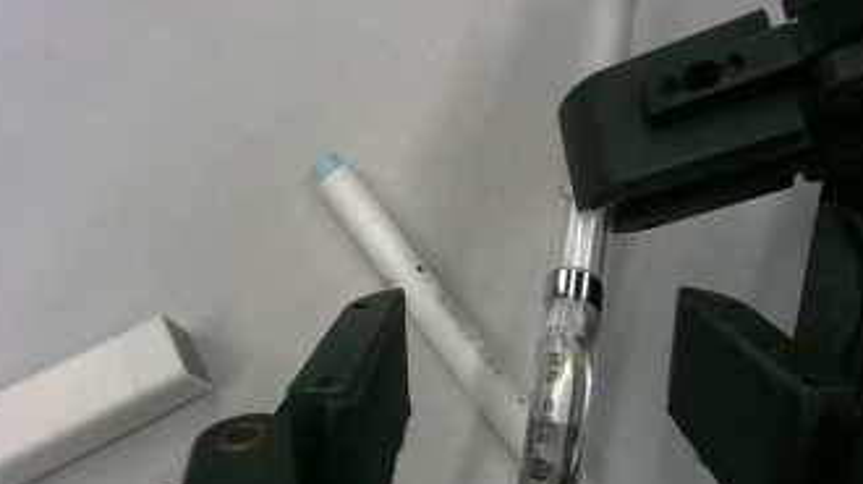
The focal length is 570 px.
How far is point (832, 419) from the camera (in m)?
0.068
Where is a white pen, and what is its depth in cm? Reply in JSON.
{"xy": [464, 357], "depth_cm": 15.6}
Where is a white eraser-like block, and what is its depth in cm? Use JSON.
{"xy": [58, 401], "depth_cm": 13.7}
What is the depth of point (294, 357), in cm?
16.4
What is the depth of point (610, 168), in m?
0.099
